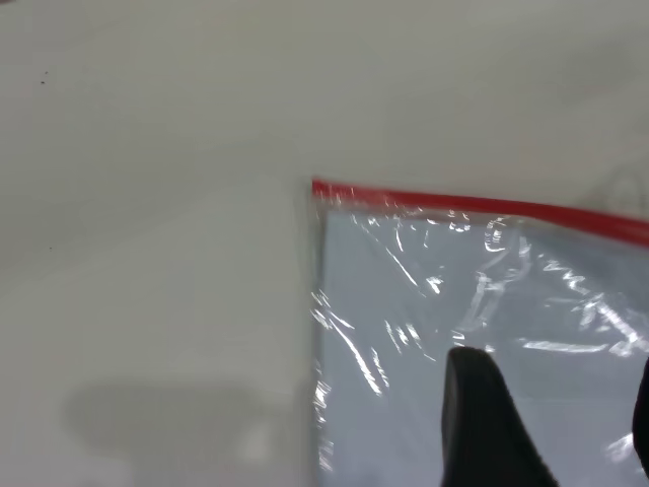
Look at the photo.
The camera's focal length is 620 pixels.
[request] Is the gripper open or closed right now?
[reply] It looks open, with a gap between its two dark fingers.
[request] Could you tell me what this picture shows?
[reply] A clear, shiny plastic pouch with a red strip along its top edge and something flat and grayish inside lies on a pale surface, with dark gripper fingertips in front of it.
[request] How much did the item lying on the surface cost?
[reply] Can't tell from the photo.
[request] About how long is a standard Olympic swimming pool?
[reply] 50 meters.
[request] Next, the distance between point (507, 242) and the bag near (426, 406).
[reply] 11.4 centimetres
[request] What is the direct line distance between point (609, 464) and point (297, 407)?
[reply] 18.7 centimetres
